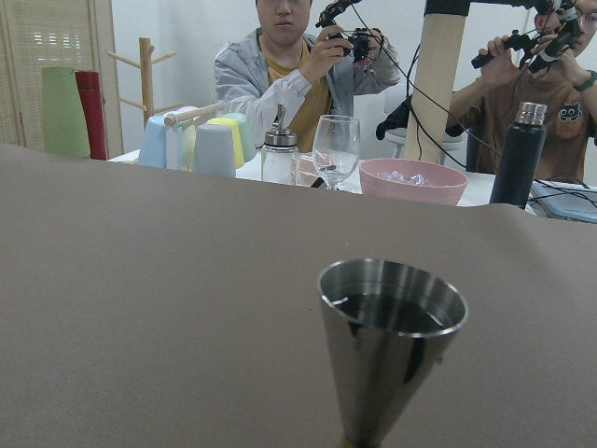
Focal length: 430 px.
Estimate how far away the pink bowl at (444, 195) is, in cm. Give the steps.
Actual size ≈ 17.8 cm
Opposite edges: (359, 173), (465, 187)
Size in pixels = √((465 - 359)² + (187 - 173)²) = 107 px
Depth = focal length × actual size / size in pixels = 430 × 17.8 / 107 = 71.5 cm
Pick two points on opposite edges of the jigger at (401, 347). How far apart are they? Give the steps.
Actual size ≈ 3.8 cm
Opposite edges: (330, 358), (450, 340)
Size in pixels = √((450 - 330)² + (358 - 340)²) = 121 px
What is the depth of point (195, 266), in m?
0.386
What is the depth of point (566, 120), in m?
1.426
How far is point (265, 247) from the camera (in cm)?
43.4
